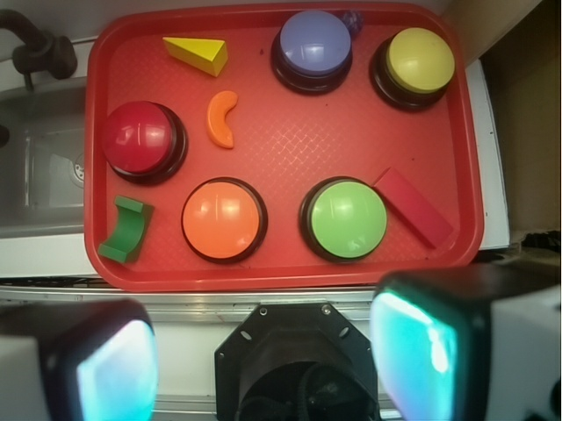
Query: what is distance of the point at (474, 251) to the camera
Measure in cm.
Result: about 29.2 cm
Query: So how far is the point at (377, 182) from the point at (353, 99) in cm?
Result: about 9.4 cm
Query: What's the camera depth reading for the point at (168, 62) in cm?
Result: about 31.0 cm
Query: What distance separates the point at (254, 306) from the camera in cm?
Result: about 29.5 cm
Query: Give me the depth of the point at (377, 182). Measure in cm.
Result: about 29.7 cm
